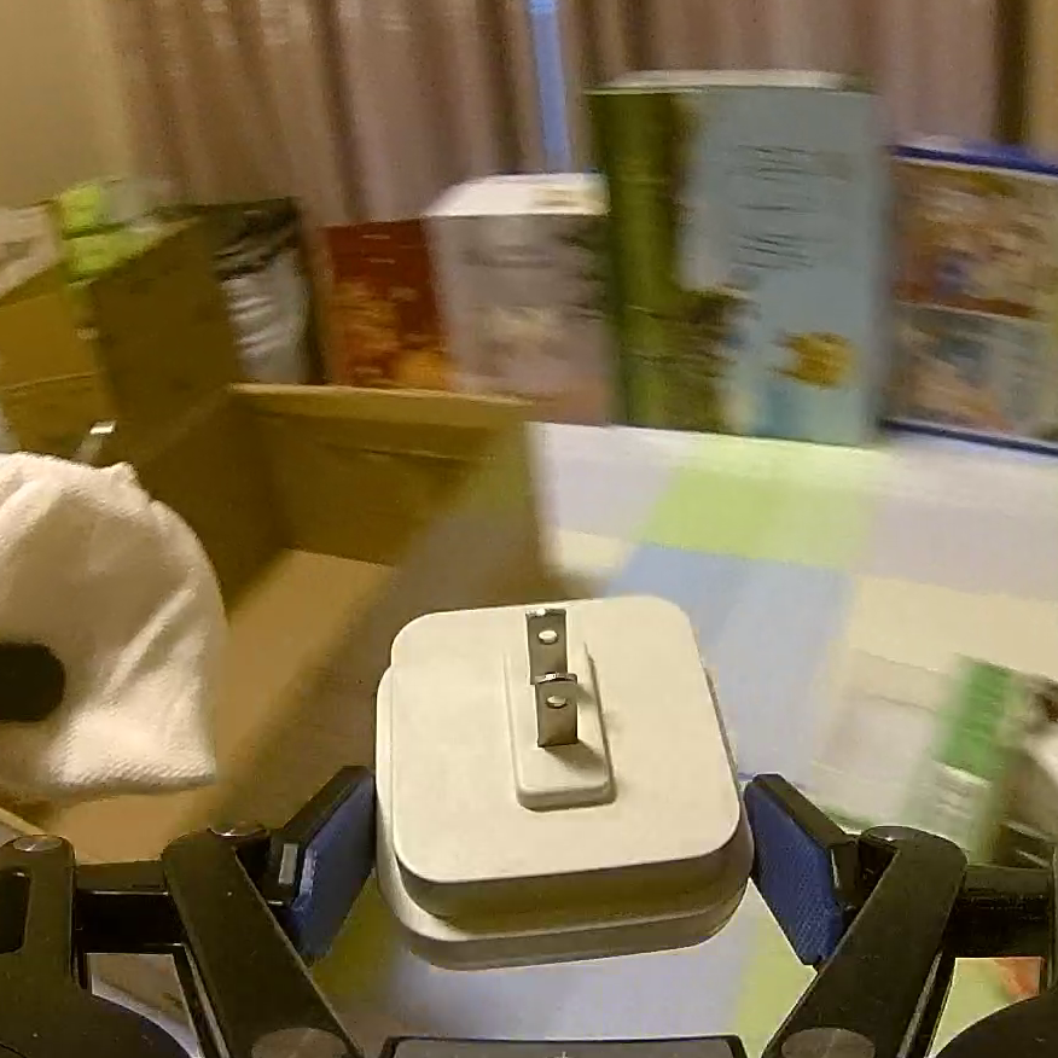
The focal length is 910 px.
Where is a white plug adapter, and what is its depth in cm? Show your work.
Location: (561, 808)
Endpoints: (378, 797), (732, 765)
Size in pixels = √((732 − 378)² + (797 − 765)²) = 355 px
Physical size ≈ 5.1 cm
Distance from the camera = focal length × physical size ÷ size in pixels = 910 × 5.1 ÷ 355 = 13.1 cm
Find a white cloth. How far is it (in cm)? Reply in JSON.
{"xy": [57, 552], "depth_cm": 18.7}
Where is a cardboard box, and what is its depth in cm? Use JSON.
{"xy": [346, 515], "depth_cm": 58.7}
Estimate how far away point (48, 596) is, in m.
0.187
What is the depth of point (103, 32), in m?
1.597
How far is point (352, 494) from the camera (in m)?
0.573
